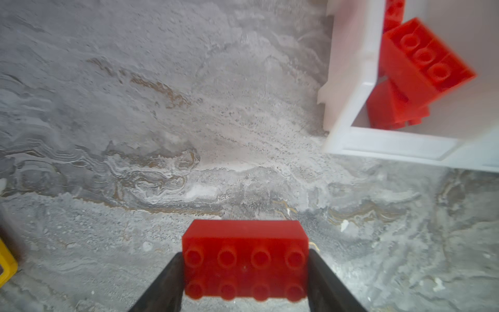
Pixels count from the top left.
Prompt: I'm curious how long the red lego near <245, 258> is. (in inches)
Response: I make the red lego near <245, 258> about 2.4 in.

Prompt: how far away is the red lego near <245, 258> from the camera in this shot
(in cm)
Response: I'd say 8.7 cm.

